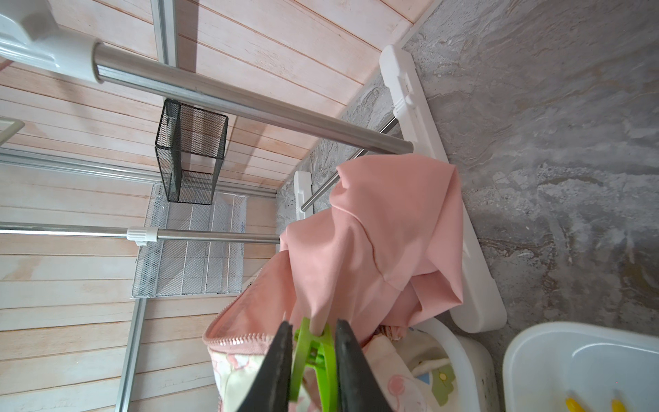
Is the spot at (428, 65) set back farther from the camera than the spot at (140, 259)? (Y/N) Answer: N
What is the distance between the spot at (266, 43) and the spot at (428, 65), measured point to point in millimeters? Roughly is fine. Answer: Roughly 292 millimeters.
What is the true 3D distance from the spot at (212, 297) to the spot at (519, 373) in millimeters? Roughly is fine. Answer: It's about 869 millimeters.
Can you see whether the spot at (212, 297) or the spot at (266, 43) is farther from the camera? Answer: I'd go with the spot at (212, 297).
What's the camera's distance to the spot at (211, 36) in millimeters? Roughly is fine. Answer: The spot at (211, 36) sits about 424 millimeters away.
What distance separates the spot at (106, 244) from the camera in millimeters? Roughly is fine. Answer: I'd estimate 744 millimeters.
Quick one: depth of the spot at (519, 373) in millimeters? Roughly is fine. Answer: It's about 175 millimeters away.
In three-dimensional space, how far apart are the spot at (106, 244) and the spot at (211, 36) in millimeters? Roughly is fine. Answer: About 714 millimeters apart.
